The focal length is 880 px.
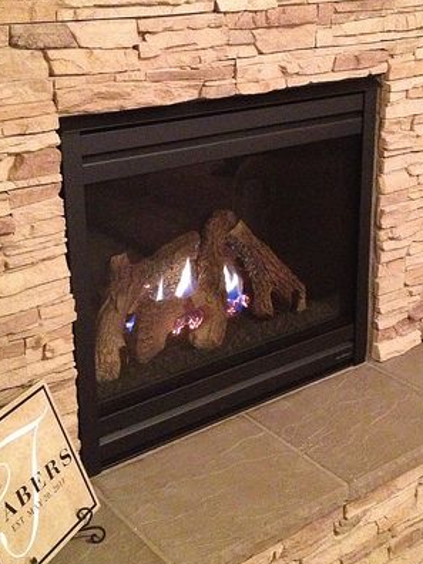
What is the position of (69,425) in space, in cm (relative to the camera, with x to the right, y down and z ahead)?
(-27, 27, 173)

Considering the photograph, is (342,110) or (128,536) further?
(342,110)

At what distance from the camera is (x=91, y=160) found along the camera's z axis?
161 cm

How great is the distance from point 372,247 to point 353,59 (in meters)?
0.48

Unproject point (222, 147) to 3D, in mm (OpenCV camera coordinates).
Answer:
(23, -275, 1779)

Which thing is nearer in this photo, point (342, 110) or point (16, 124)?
point (16, 124)

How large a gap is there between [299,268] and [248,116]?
0.53 metres

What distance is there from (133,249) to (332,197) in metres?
0.52

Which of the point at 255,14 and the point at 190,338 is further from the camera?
the point at 190,338

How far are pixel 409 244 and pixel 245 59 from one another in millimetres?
729

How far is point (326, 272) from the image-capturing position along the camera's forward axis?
2.20 meters

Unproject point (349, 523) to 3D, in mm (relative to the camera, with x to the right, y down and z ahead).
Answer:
(283, 492, 1822)

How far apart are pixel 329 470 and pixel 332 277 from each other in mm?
559

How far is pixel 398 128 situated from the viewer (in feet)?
6.75

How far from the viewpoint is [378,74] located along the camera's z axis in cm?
200

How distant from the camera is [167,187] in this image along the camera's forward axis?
1.90 m

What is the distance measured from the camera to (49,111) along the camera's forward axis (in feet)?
4.92

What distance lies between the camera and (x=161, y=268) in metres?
1.99

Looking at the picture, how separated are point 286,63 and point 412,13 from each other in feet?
1.30

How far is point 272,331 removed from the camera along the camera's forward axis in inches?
83.9

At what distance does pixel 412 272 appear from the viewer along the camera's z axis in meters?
2.23
